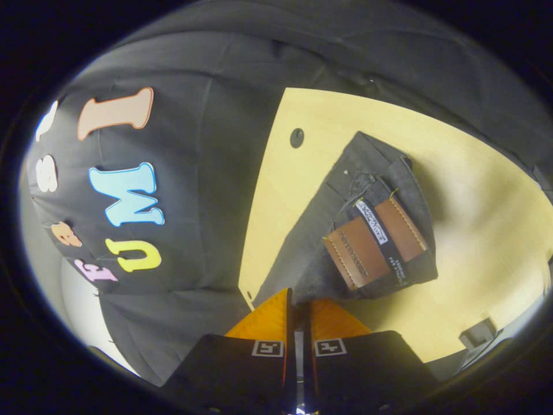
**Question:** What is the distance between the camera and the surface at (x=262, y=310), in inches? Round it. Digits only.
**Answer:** 4

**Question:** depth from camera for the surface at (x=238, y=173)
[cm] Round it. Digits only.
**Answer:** 80

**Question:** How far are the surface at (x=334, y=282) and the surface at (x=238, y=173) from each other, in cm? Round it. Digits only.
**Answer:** 75

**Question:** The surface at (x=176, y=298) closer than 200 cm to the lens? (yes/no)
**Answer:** yes

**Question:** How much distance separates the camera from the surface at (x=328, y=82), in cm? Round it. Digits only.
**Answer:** 60

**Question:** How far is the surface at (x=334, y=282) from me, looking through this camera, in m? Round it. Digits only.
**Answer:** 0.12

